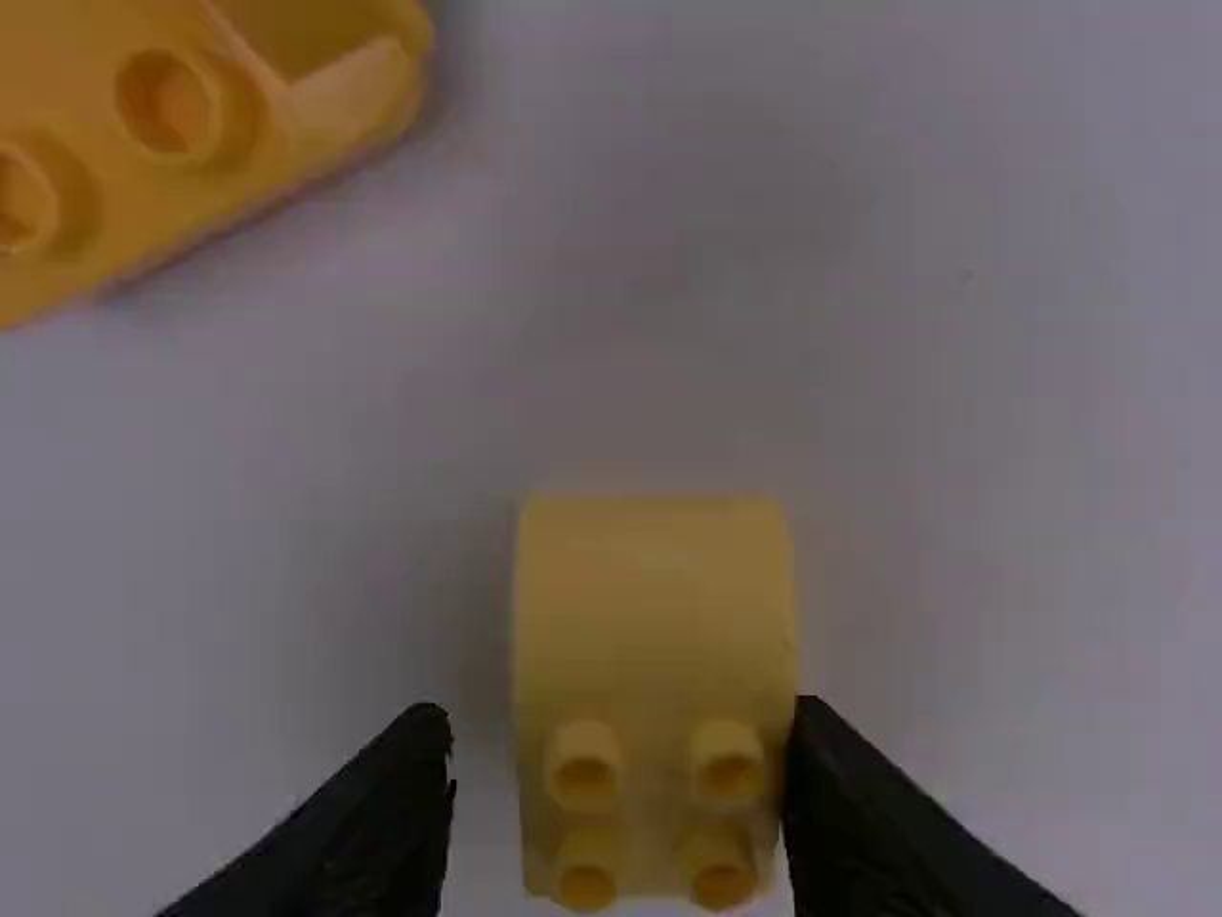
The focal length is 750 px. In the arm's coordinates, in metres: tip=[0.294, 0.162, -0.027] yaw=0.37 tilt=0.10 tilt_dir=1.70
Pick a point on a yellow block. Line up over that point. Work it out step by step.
Yellow block: at (655, 640)
Going straight down, the gripper lands at: (618, 742)
Gap right in the picture: about 0.004 m
Gap up in the picture: about 0.021 m
Picture right, in the arm's axes = (cos(yaw), sin(yaw)) = (cos(0.37), sin(0.37)) = (0.932, 0.362)
Picture up, in the arm's axes = (-sin(yaw), cos(yaw)) = (-0.362, 0.932)
Move = gap right * picture right + gap up * picture up = 0.004 * (0.932, 0.362) + 0.021 * (-0.362, 0.932) = (-0.004, 0.021) m
Target = tip + move = (0.294, 0.162) + (-0.004, 0.021) = (0.290, 0.183) m
Distance to move = sqrt((-0.004)^2 + 0.021^2) = 0.021 m
Lined up already (within 0.02 m)? 0.021 >= 0.02, so no
